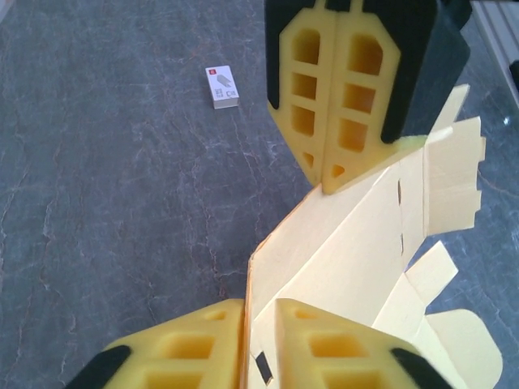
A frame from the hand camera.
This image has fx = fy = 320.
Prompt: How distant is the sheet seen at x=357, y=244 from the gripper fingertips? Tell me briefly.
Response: Roughly 9.8 cm.

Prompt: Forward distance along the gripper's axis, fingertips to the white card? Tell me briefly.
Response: Still 33.7 cm.

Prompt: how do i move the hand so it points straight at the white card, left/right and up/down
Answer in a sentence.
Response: You'd go 4.8 cm to the left and 2.3 cm up.

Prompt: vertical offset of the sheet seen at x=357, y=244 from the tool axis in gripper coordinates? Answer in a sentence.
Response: The gripper's vertical error to the sheet seen at x=357, y=244, expressed in its own frame, is 2.8 cm down.

